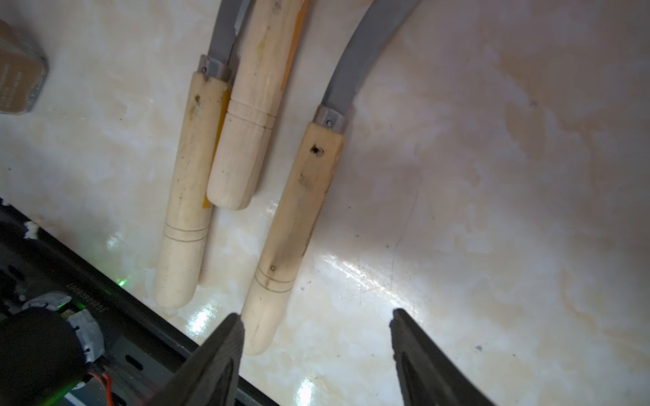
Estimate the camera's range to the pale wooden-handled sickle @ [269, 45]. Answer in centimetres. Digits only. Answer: 10.3
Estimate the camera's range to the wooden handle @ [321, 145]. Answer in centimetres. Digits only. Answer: 10.8
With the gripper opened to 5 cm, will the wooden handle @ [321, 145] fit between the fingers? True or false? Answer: True.
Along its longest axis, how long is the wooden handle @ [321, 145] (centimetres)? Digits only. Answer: 12.3
